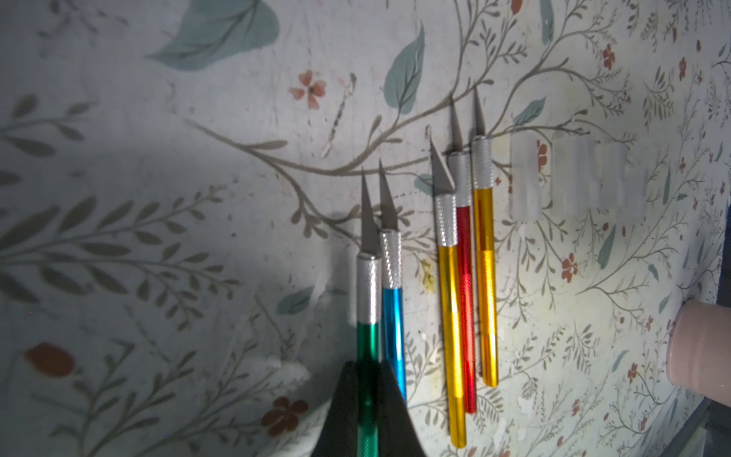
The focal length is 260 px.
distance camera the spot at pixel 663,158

21.2 centimetres

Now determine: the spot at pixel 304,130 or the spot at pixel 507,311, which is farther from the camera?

the spot at pixel 507,311

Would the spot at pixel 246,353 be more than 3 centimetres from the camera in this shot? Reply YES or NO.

YES

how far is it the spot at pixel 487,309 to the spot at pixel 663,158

23.0 centimetres

